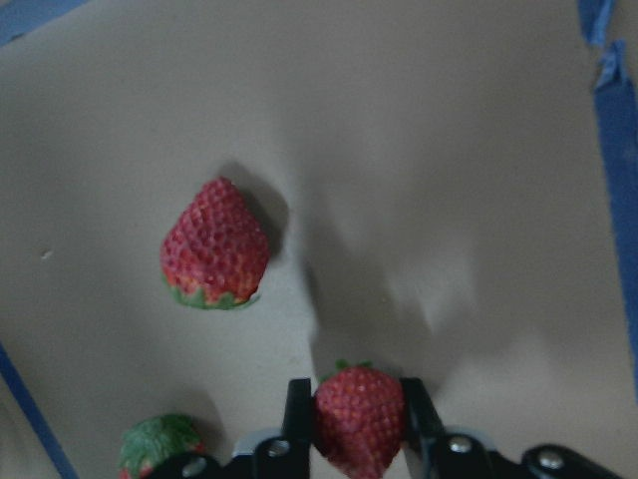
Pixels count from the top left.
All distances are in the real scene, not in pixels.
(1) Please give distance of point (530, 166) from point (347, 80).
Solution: 55 mm.
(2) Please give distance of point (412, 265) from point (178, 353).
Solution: 93 mm.
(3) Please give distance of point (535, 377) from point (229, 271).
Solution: 100 mm.
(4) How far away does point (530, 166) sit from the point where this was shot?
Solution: 125 mm.
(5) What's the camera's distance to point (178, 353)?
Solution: 172 mm.
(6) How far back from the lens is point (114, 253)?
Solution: 163 mm.
